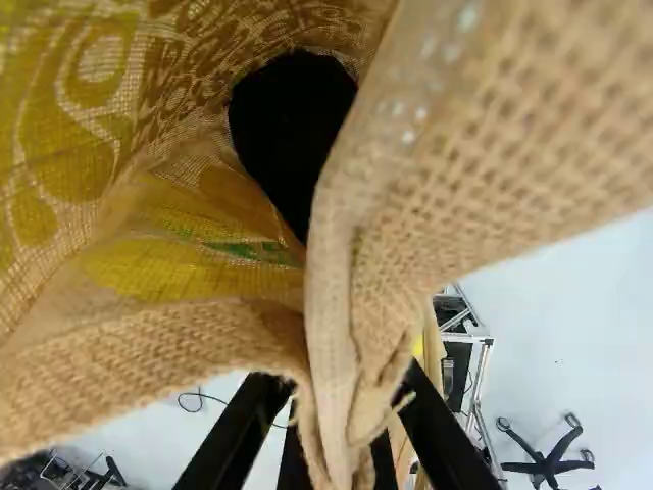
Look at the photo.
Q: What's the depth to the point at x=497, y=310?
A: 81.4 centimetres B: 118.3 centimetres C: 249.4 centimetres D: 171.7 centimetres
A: B
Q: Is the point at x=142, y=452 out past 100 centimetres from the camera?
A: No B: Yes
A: B
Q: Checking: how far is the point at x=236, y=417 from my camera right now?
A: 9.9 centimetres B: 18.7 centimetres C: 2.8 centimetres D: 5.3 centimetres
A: A
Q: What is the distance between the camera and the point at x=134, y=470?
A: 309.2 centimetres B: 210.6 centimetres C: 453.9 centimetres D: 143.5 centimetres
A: B
